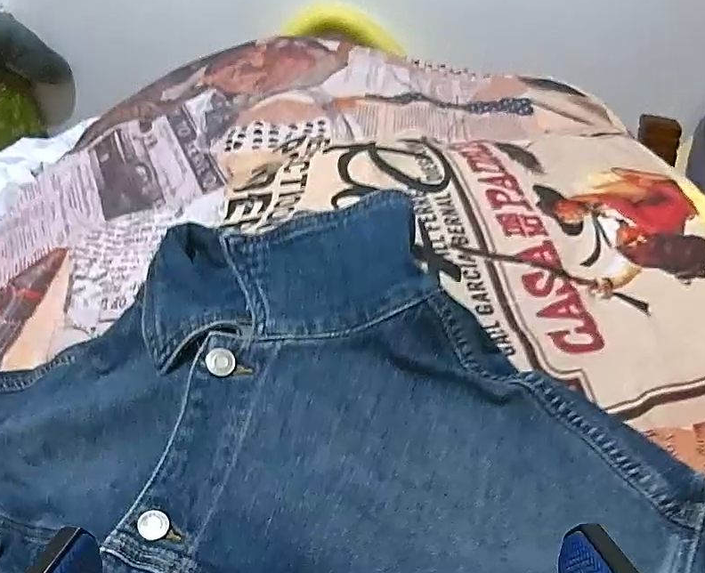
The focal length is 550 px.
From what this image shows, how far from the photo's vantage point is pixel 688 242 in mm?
391

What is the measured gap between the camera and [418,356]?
0.295 metres

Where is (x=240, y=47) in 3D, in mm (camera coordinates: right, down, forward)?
(-162, -366, 761)

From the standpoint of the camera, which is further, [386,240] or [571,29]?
[571,29]

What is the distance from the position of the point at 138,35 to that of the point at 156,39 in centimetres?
6.2

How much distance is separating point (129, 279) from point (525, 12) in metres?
1.265

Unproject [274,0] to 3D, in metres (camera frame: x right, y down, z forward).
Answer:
(-0.201, -0.795, 1.350)

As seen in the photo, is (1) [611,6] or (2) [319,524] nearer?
(2) [319,524]

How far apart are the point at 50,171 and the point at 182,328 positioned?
468 mm

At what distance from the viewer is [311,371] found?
0.968 feet

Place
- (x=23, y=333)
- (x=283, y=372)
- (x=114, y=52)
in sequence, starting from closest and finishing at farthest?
(x=283, y=372) < (x=23, y=333) < (x=114, y=52)

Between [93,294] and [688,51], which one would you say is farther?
[688,51]

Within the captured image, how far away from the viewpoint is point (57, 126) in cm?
167.8

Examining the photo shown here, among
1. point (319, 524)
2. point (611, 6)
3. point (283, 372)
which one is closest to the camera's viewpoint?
point (319, 524)

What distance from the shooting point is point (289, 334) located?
309 mm

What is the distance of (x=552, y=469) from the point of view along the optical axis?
24.8 centimetres

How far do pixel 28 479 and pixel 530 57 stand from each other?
1.448 meters

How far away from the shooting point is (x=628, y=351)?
1.033ft

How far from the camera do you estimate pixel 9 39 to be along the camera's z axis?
4.233ft

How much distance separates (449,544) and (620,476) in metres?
0.097

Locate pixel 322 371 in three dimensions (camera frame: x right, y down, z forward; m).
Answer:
(-0.016, 0.046, 0.295)

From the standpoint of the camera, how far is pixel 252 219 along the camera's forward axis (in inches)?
17.40

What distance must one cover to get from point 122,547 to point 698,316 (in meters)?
0.389
